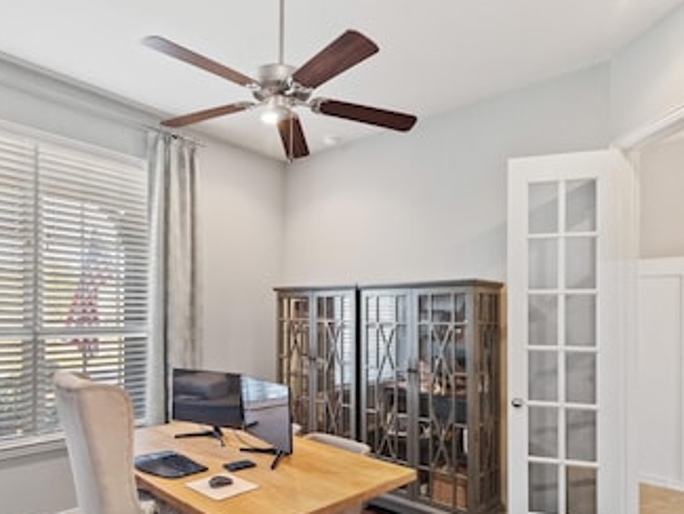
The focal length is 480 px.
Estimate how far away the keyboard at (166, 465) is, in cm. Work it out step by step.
Opposite edges: (134, 466), (205, 466)
Physical size ≈ 31.1 cm
Apparent size = 205 − 134 = 71 px
Distance from the camera = focal length × physical size / apparent size = 480 × 31.1 / 71 = 210.3 cm
